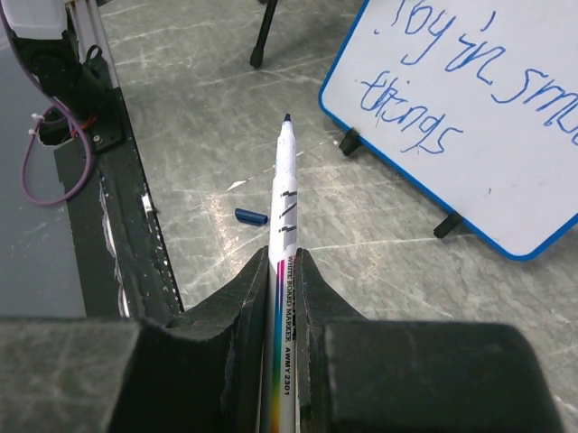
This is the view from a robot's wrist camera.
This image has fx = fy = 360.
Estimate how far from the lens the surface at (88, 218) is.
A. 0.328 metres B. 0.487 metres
B.
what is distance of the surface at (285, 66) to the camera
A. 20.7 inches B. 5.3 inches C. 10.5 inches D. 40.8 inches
A.
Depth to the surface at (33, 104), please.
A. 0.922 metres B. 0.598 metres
B.
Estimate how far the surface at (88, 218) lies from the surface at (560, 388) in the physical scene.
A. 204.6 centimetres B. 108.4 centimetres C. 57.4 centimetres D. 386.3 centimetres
C.
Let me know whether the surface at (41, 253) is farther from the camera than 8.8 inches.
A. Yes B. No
A.
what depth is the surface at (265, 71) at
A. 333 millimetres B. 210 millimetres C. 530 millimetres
C.
